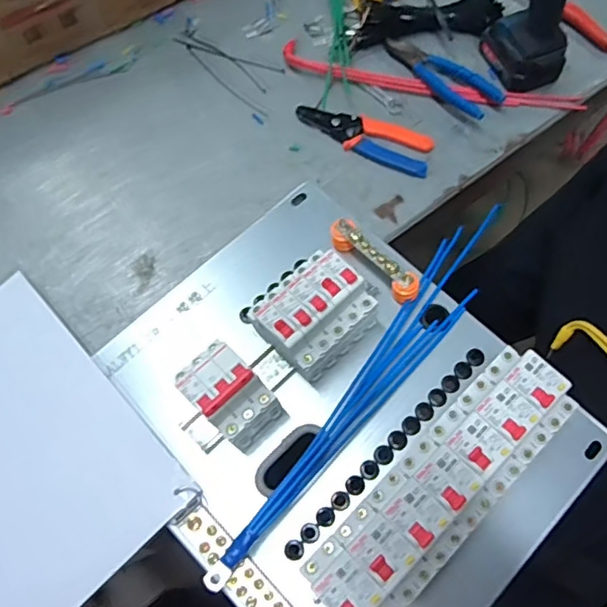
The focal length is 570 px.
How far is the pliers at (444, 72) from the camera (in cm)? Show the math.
Edge pixels: (384, 44), (501, 107)
Physical span across the line of sight: about 15.7 cm
Apparent span = sqrt((501 - 384)^2 + (107 - 44)^2) = 133 px
Distance from the camera = focal length * physical span / apparent span = 570 * 15.7 / 133 = 67.3 cm
